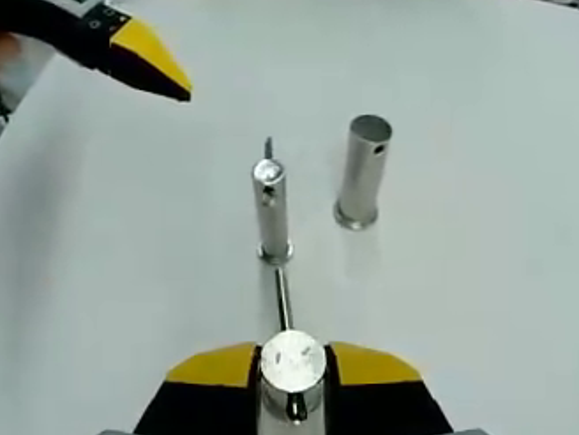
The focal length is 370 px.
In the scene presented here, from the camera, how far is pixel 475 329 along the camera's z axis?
16.8 cm

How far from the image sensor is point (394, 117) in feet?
0.863

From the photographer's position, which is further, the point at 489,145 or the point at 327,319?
the point at 489,145

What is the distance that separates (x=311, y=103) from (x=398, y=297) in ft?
0.530

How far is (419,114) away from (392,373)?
0.226m

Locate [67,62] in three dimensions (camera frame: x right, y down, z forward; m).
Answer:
(-0.245, -0.166, 0.334)

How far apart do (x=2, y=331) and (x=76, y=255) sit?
6.8 cm

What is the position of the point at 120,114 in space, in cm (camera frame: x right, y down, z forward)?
(-13.6, -8.1, 27.2)

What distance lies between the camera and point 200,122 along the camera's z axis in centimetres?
26.2

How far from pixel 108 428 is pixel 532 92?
41.1cm

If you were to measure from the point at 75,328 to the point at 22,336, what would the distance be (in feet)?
0.121

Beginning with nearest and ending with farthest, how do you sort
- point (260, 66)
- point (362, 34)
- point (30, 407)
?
point (30, 407)
point (260, 66)
point (362, 34)

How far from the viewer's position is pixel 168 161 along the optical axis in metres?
0.239

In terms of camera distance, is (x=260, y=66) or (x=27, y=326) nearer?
(x=27, y=326)

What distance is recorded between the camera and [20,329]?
164 millimetres

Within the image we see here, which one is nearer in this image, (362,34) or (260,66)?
(260,66)

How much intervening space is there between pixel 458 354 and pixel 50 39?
0.844 feet

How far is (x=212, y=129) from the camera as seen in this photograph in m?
0.257

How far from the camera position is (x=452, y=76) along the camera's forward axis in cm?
29.8

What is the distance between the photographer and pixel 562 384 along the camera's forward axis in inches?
5.63

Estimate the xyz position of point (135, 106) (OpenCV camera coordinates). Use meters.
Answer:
(-0.126, -0.088, 0.277)

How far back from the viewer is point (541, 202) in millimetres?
214

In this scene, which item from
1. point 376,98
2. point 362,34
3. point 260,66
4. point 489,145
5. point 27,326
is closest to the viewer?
point 27,326
